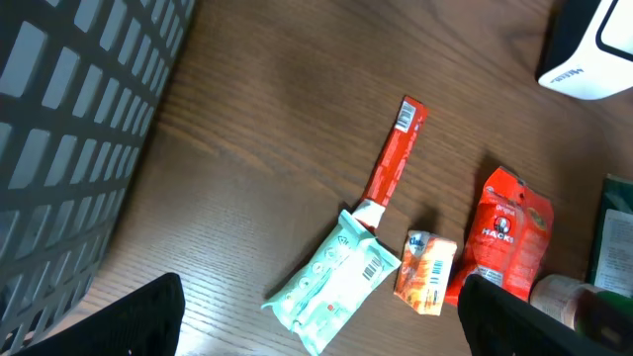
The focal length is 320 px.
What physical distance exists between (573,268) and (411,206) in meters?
0.228

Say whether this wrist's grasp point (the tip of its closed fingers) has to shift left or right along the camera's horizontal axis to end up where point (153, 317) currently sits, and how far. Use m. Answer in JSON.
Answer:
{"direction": "left", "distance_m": 0.042}

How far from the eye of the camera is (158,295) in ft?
0.283

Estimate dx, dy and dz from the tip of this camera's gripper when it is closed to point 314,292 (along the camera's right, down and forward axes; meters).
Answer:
(-0.004, 0.079, 0.223)

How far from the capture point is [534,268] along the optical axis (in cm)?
35.5

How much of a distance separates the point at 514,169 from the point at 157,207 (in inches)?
15.78

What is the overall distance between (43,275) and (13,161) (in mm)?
90

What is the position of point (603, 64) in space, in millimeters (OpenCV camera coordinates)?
(297, -118, 332)

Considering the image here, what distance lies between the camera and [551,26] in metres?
0.389

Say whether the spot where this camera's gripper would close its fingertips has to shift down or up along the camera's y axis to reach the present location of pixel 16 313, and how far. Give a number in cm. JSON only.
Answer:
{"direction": "down", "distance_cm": 3.8}

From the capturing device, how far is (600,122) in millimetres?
400

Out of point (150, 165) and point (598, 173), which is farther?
point (598, 173)

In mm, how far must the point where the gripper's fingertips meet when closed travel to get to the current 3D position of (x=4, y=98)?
125

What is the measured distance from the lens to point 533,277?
35.6 cm

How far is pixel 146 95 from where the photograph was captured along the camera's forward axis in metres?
0.244

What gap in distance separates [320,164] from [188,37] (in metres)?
0.187

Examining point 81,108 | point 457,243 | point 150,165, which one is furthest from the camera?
point 457,243

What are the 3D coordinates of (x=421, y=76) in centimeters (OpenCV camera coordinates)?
(11.6, -11.5, 36.2)

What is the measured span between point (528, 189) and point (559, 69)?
136mm

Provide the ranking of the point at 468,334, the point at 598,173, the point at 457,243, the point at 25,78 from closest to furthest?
1. the point at 468,334
2. the point at 25,78
3. the point at 457,243
4. the point at 598,173

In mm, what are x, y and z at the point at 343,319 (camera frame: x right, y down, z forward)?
(25, 145, 328)

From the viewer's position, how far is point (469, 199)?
1.217 feet

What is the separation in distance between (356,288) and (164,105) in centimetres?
26.6

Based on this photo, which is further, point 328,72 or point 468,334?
point 328,72

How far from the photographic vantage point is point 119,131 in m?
0.213

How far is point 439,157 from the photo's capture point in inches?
14.37
